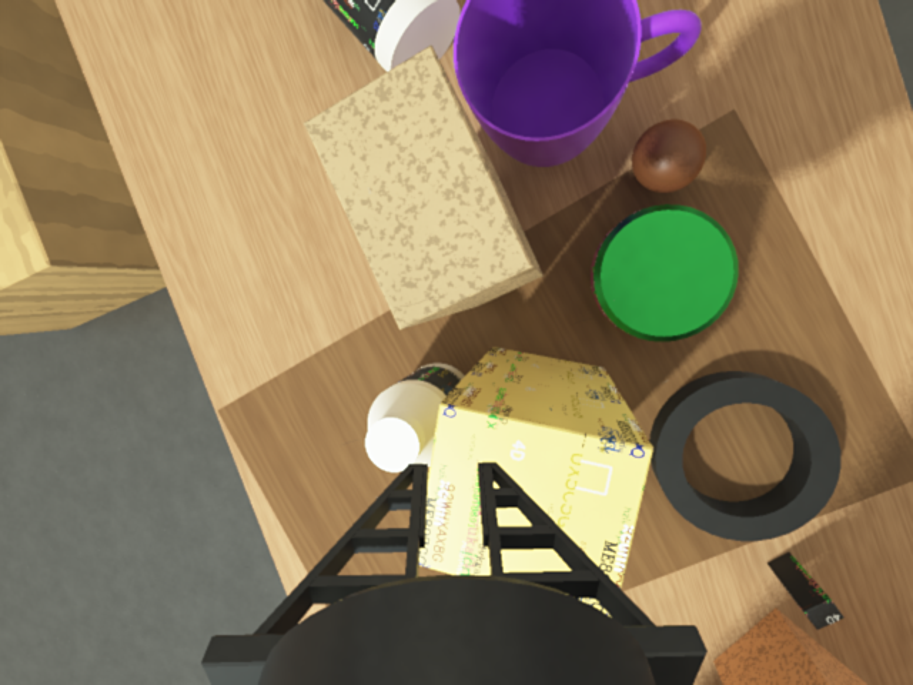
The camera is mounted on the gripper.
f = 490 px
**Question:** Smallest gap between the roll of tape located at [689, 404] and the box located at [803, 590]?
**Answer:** about 2.7 centimetres

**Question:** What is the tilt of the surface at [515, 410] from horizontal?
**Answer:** about 90 deg

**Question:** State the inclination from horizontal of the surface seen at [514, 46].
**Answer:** about 82 deg

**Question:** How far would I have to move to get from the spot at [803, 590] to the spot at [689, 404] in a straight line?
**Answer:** about 13.2 centimetres

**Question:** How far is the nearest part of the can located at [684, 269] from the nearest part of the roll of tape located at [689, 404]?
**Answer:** about 3.5 centimetres

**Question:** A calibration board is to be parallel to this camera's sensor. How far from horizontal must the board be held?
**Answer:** about 13 deg

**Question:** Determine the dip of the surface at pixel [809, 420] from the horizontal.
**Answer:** about 0 deg

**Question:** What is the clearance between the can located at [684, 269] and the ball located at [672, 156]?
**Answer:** about 0.9 centimetres

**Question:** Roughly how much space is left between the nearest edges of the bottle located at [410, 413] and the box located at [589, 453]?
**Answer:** about 0.7 centimetres

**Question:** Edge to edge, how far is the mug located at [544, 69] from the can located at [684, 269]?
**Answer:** about 5.0 centimetres

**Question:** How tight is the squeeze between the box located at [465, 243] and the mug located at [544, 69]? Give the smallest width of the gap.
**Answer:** about 0.8 centimetres

